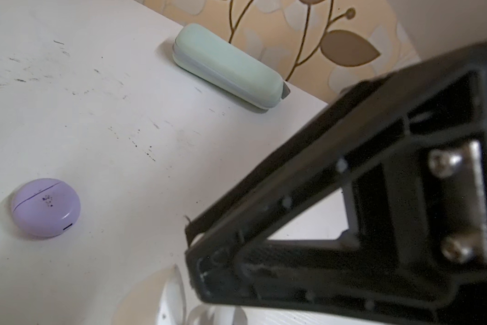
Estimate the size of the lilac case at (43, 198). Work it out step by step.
Actual size ≈ 4.9 cm
Opposite edges: (39, 178), (51, 237)
Size in the image = √((51 − 39)² + (237 − 178)²) = 60 px
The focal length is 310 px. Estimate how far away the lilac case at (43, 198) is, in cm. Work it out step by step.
Depth = focal length × actual size ÷ size in the image = 310 × 4.9 ÷ 60 = 25.3 cm
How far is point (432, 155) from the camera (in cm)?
7.1
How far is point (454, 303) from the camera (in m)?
0.079
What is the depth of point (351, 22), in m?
0.565
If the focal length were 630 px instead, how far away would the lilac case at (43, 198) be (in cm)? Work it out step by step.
Depth = focal length × actual size ÷ size in the image = 630 × 4.9 ÷ 60 = 51.5 cm
